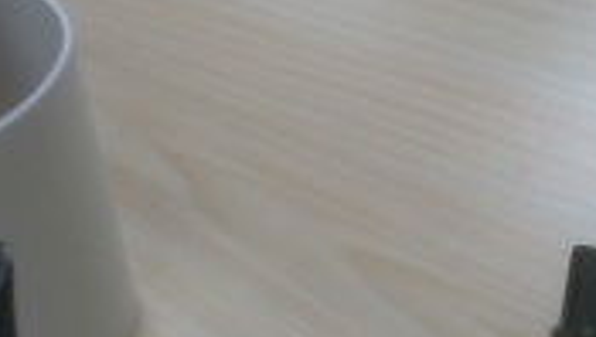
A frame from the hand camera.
camera range to pixel (420, 274): 23.3 cm
range to pixel (379, 243): 24.3 cm
more distant: pixel (291, 284) or pixel (321, 32): pixel (321, 32)
pixel (458, 308) distance to camera: 22.3 cm
real distance pixel (321, 32) to pixel (379, 243): 13.0 cm
pixel (400, 226) camera range: 24.9 cm
pixel (505, 321) distance to camera: 21.9 cm
